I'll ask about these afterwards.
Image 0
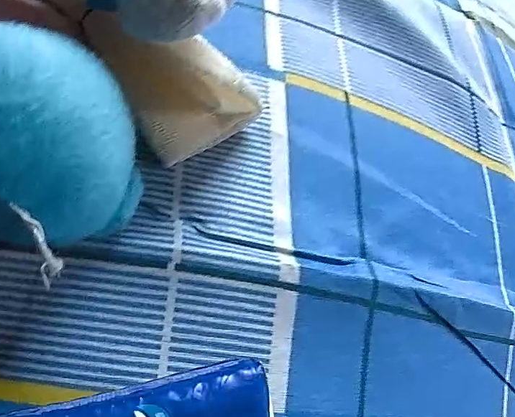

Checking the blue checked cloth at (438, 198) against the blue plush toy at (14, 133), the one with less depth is the blue plush toy.
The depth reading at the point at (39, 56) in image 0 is 0.09 m.
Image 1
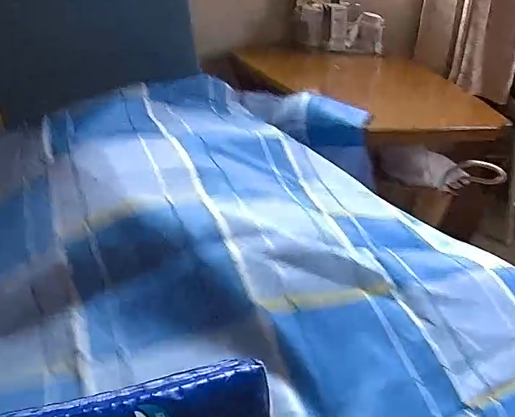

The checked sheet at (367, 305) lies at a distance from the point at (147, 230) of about 0.24 m.
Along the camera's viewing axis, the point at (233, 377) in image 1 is 0.10 m out.
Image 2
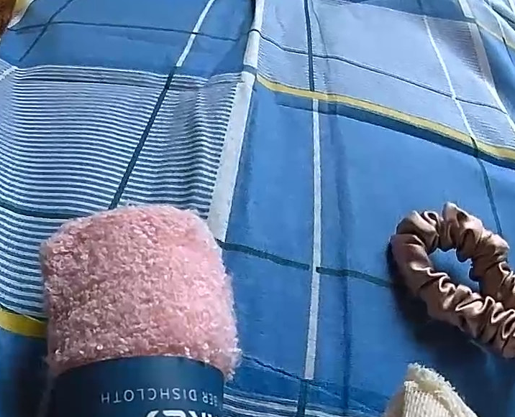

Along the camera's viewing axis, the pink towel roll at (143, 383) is 0.09 m out.
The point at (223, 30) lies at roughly 0.27 m from the camera.
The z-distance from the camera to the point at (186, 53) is 0.25 m.
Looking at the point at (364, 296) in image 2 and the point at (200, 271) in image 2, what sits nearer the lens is the point at (200, 271) in image 2.
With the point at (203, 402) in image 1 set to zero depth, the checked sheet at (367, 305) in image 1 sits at 0.36 m.
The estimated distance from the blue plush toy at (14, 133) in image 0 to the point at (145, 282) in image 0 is 0.07 m.
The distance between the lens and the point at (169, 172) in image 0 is 0.16 m.
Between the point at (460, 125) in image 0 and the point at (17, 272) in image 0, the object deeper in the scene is the point at (460, 125) in image 0.
